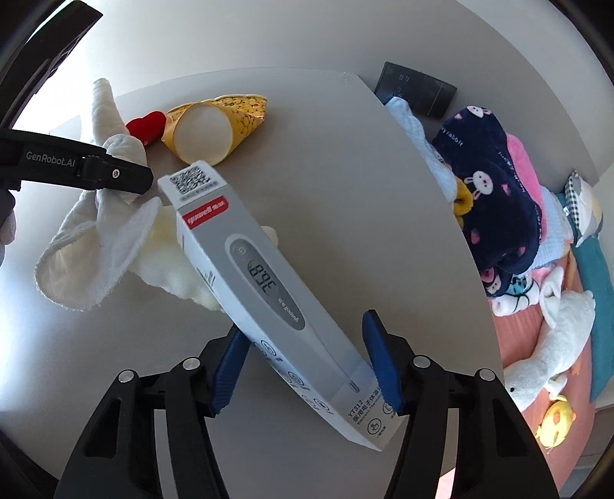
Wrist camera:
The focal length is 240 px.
Q1. How wide must the gripper open to fit around the grey thermometer box? Tell me briefly.
A1. roughly 34 millimetres

Q2. The grey thermometer box — depth? Tell me briefly.
A2. Estimated at 93 millimetres.

